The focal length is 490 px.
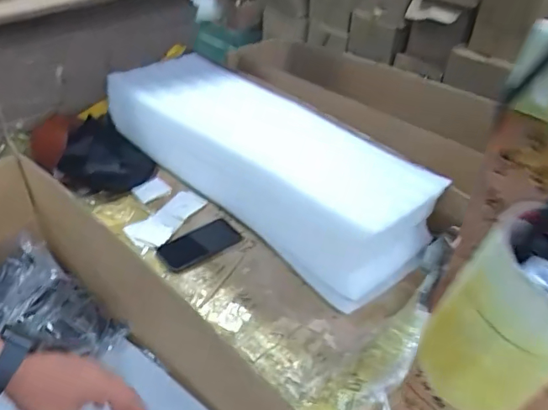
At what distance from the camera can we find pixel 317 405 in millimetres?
740

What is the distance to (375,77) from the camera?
137.6 centimetres

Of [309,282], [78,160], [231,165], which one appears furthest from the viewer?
[78,160]

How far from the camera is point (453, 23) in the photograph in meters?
2.329

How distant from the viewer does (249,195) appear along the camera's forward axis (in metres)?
1.002

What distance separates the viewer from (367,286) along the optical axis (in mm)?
821

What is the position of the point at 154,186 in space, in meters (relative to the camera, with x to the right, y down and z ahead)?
(-0.273, -0.041, 1.129)

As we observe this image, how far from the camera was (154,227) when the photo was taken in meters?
1.025

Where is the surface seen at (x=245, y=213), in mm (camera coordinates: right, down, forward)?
(-58, 18, 1021)

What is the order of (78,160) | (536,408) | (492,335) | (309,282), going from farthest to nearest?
(78,160) > (309,282) > (536,408) > (492,335)

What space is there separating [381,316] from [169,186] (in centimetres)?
55.9

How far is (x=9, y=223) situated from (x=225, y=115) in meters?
0.577

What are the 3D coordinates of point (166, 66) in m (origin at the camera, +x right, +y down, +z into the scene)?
(-0.267, -0.344, 1.231)

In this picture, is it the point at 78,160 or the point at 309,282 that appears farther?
the point at 78,160

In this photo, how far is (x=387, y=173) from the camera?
1006mm

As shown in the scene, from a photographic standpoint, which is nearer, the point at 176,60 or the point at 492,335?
the point at 492,335

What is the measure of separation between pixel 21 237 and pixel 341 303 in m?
0.677

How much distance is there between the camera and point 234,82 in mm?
1244

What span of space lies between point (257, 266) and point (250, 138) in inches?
17.36

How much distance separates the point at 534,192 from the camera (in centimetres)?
32.2

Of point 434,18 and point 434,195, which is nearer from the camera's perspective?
point 434,195

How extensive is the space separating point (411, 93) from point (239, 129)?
484mm

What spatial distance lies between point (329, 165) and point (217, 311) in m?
0.435
